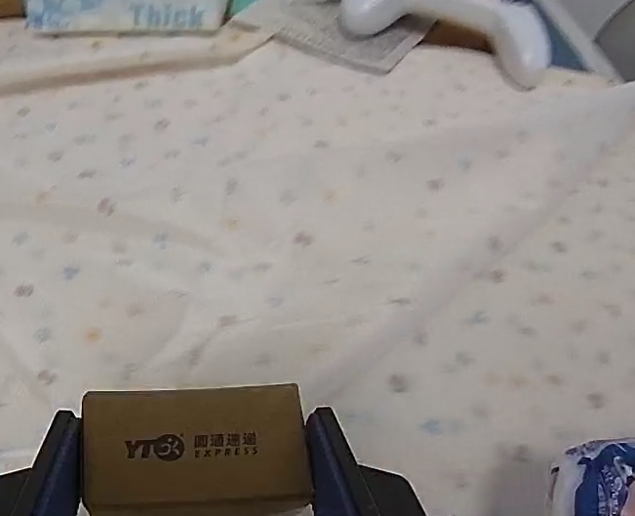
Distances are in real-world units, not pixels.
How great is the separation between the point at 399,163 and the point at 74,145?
166mm

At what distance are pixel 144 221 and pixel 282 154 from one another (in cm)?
8.0

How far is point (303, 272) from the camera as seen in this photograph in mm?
247

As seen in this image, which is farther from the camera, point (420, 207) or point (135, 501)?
point (420, 207)

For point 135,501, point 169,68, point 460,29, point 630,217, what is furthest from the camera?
point 460,29

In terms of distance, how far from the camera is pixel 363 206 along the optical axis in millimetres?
273

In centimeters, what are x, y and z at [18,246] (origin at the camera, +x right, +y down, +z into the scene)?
(-13.1, -0.6, 24.0)

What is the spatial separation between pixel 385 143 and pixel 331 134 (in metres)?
0.045

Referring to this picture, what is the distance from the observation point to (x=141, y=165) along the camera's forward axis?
0.934ft

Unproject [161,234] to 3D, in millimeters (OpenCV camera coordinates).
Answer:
(-67, -10, 253)

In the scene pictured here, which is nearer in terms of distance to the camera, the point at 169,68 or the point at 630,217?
the point at 630,217

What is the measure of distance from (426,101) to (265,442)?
287 mm

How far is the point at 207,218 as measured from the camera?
0.857ft

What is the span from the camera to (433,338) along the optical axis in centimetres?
23.8

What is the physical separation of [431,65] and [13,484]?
0.371 metres

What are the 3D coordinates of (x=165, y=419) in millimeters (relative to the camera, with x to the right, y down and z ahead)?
(-29, 32, 111)

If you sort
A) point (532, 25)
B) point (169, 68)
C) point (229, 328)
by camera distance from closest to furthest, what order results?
point (229, 328) → point (169, 68) → point (532, 25)

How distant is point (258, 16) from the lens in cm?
39.8

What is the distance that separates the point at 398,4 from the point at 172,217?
247 mm

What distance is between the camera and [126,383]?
20.3cm

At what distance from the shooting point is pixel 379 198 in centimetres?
27.6

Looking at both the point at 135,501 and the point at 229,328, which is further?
the point at 229,328

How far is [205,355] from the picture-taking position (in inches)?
8.37
